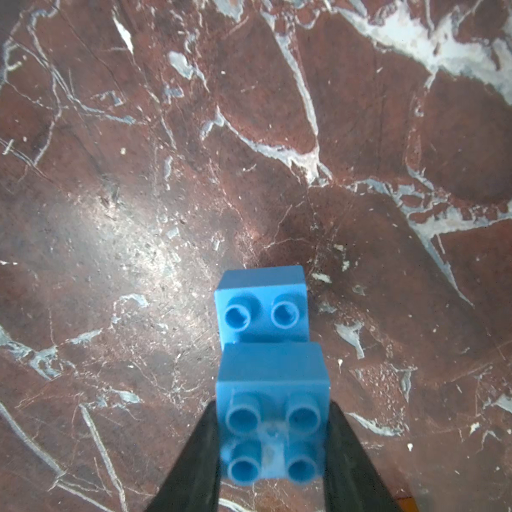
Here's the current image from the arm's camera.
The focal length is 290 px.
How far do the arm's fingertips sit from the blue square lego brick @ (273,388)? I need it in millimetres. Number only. 23
